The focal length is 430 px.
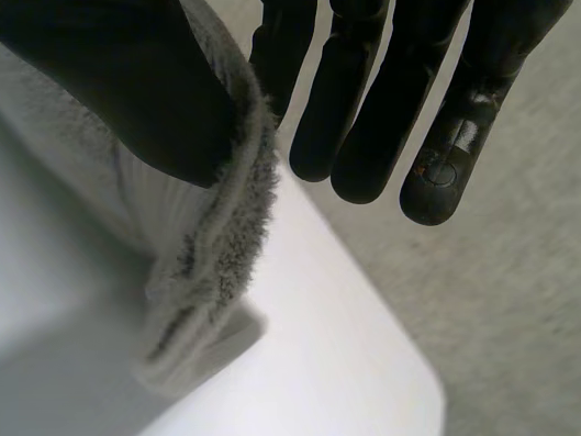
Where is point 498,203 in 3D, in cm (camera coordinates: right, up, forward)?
(32.4, 2.2, 66.7)

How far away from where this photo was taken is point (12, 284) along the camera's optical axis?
287 millimetres

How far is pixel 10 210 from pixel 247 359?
24.0 cm

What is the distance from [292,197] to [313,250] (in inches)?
4.27

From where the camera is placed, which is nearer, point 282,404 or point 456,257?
point 282,404

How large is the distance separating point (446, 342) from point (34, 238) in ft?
2.149

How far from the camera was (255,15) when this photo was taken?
757mm

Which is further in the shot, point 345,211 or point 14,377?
point 345,211

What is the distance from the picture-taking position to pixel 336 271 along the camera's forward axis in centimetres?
69.4

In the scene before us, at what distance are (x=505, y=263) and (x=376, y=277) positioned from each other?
0.212 m

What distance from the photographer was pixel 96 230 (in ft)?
1.179

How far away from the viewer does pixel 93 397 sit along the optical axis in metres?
0.286

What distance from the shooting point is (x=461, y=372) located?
742mm

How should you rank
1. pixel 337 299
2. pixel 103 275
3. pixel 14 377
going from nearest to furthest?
pixel 14 377
pixel 103 275
pixel 337 299

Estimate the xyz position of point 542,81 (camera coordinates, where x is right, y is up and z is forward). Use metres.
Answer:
(0.363, 0.196, 0.611)

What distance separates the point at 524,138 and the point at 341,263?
340 millimetres

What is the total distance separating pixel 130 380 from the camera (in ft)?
1.021

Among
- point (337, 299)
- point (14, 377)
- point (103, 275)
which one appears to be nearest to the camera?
point (14, 377)

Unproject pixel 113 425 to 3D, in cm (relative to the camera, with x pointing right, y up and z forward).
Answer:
(-11.7, -13.8, 28.8)

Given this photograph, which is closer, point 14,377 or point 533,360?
point 14,377

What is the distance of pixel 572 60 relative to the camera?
0.592m

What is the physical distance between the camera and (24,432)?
248 mm

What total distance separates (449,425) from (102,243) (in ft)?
2.284
